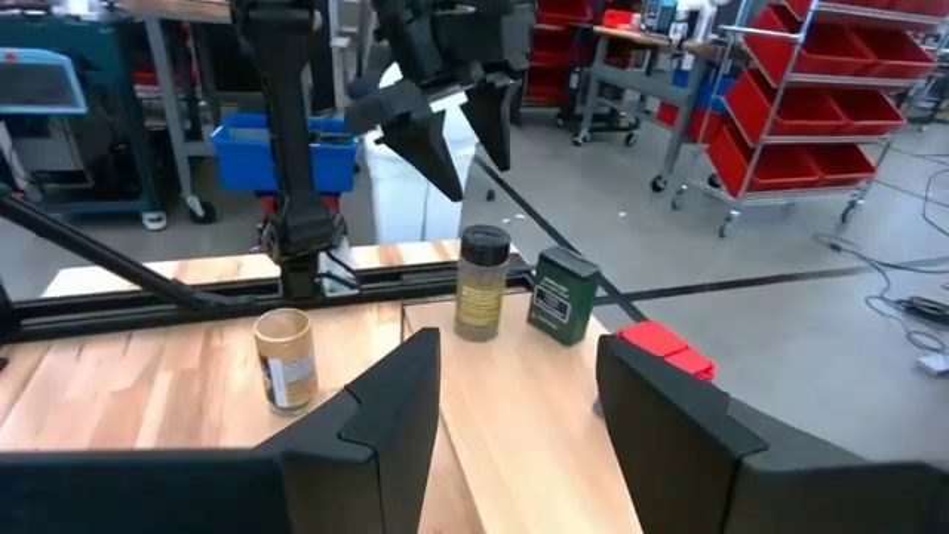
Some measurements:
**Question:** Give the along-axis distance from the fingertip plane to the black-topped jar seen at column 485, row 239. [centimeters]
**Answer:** Roughly 31.0 cm

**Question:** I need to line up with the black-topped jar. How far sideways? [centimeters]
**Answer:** Left by 0.3 cm

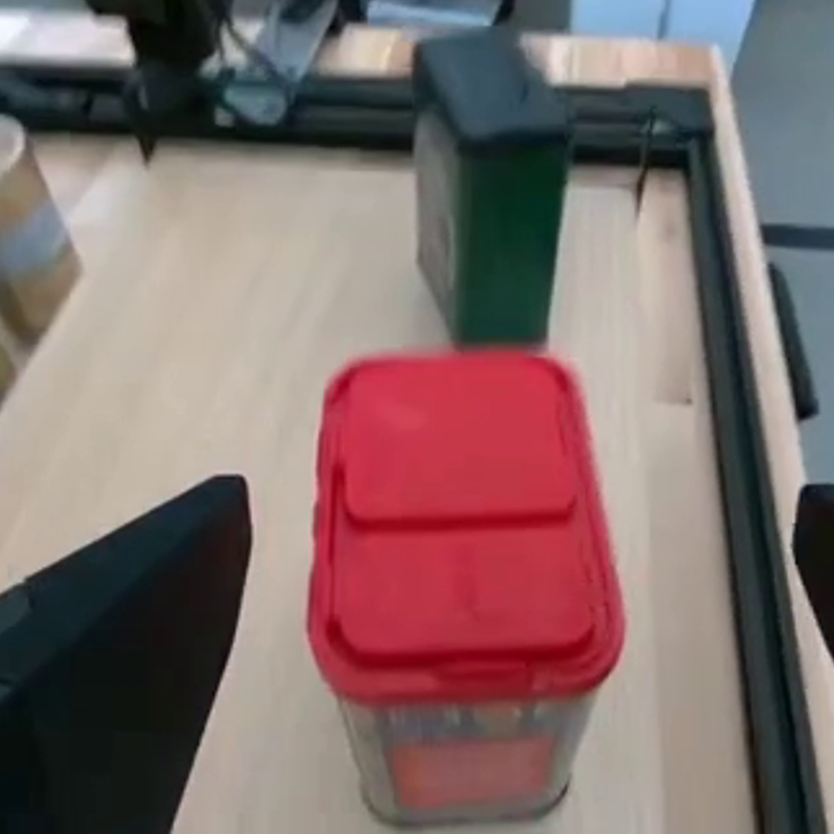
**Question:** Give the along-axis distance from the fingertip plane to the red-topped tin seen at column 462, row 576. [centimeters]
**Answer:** Roughly 1.4 cm

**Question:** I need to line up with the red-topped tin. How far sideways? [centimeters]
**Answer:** Left by 0.8 cm

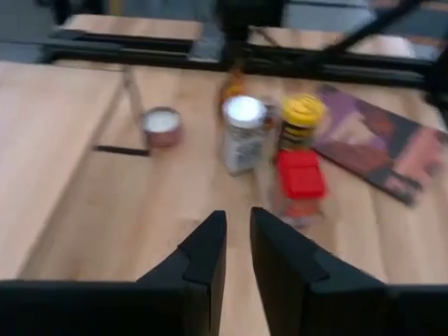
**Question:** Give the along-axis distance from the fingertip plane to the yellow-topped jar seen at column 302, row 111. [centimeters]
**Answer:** Roughly 26.3 cm

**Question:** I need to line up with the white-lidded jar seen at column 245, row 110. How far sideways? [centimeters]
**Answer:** Right by 2.6 cm

